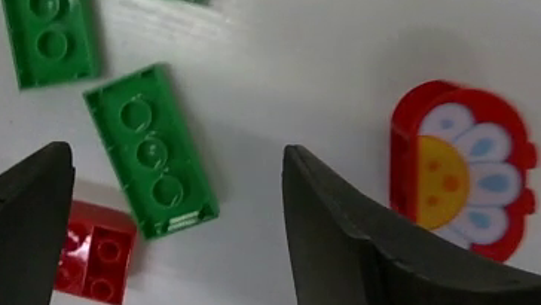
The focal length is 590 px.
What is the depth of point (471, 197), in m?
0.191
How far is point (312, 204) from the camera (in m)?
0.108
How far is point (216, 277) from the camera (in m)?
0.238
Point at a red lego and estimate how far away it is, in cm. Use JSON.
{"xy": [97, 255], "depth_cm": 22.3}
